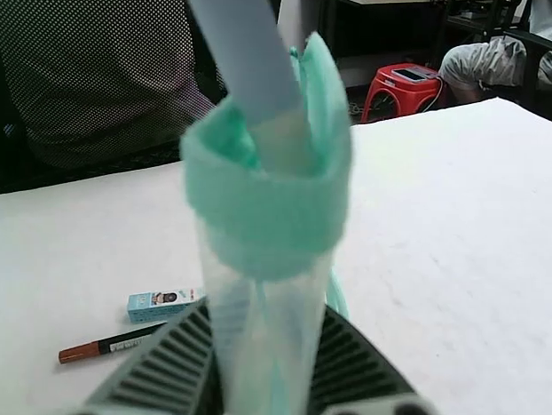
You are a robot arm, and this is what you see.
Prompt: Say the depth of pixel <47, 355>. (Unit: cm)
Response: It's roughly 28.7 centimetres from the lens.

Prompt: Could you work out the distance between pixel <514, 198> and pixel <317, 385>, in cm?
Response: Roughly 47.6 centimetres.

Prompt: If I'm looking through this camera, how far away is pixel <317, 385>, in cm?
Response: It's about 9.0 centimetres away.

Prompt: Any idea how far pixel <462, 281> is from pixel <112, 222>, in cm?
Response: About 34.5 centimetres.

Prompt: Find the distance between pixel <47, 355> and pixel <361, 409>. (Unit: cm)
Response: Just about 28.2 centimetres.

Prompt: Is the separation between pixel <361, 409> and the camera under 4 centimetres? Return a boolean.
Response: False

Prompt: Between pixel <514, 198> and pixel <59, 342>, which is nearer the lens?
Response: The closer one is pixel <59, 342>.

